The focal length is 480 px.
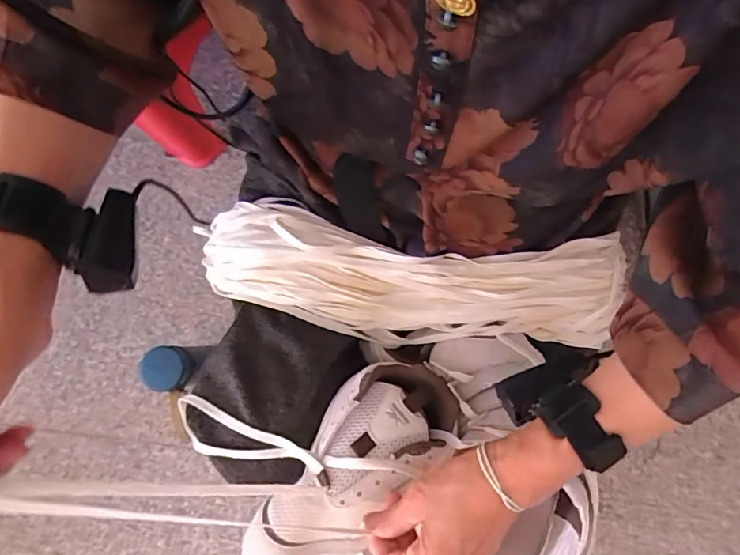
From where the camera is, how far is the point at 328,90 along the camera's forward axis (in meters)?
0.292

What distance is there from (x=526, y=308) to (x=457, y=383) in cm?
10.3

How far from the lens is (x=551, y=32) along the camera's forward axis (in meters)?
0.217

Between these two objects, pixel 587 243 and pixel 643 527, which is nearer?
pixel 587 243

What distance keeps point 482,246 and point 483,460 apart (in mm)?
198

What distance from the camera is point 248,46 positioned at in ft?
0.974

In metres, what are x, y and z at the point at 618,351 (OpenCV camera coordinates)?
(0.162, 0.048, 0.301)

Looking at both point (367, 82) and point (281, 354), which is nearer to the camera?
point (367, 82)

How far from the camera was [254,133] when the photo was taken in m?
0.494

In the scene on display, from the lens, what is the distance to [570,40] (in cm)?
21.4

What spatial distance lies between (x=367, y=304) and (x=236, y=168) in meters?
0.622

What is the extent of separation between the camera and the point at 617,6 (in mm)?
194

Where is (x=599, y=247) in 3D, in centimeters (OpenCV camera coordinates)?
(24.1, -3.2, 48.5)

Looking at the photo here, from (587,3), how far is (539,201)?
0.134 m

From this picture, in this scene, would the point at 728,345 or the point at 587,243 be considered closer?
the point at 728,345

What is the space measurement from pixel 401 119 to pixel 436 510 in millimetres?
252

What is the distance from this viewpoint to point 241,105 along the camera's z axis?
19.58 inches

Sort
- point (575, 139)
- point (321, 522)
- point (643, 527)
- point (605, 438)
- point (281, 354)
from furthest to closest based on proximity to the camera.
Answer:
point (643, 527) → point (281, 354) → point (321, 522) → point (605, 438) → point (575, 139)

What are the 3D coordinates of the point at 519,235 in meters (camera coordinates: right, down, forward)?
(0.135, -0.038, 0.421)

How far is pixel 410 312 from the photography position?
1.543 feet

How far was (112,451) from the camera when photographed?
915 millimetres

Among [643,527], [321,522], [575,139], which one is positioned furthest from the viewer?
[643,527]

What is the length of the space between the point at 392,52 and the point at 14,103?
0.239 metres
